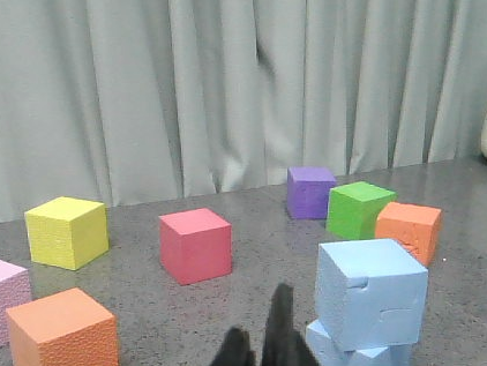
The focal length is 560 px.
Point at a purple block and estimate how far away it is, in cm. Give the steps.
Pixel: (311, 184)
Edges: (312, 166), (312, 218)
Apparent size = 218 − 166 = 52 px
True size ≈ 7.8 cm
Depth = focal length × true size ÷ apparent size = 560 × 7.8 ÷ 52 = 84.0 cm
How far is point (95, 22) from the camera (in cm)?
71.2
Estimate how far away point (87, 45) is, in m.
0.73
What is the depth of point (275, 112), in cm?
90.9
